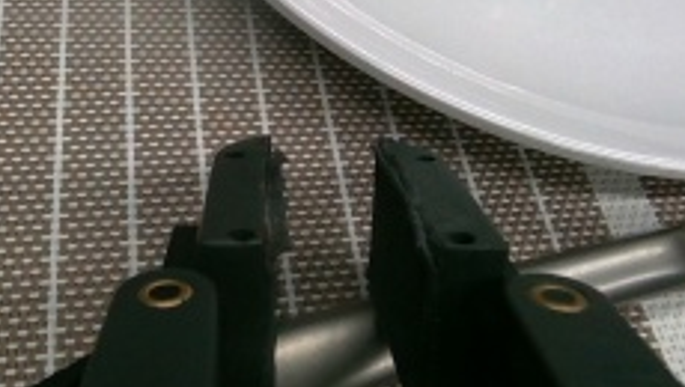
deeper object, the spot at pixel 600,40 vs the spot at pixel 22,87:
the spot at pixel 600,40
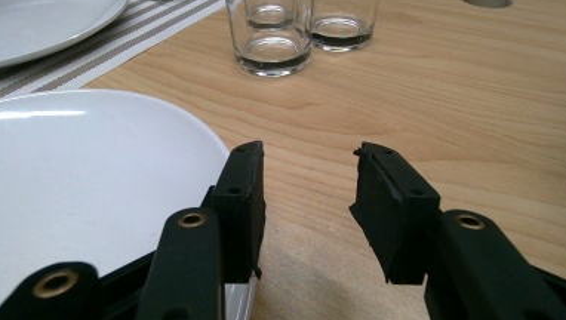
deeper object, the spot at pixel 322,212 vs the spot at pixel 375,280:
the spot at pixel 322,212
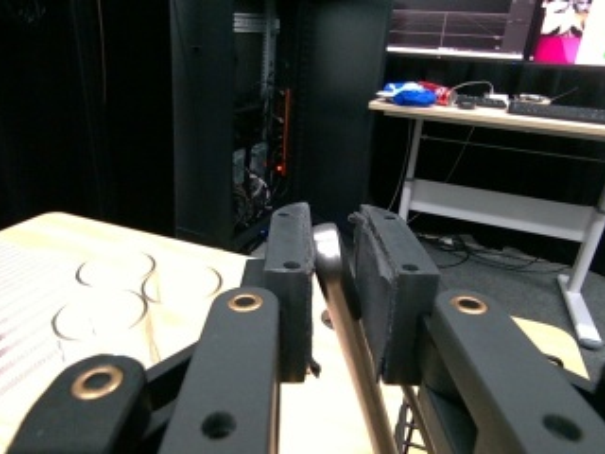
deeper object, the spot at pixel 439,403 vs the spot at pixel 575,366:
the spot at pixel 575,366
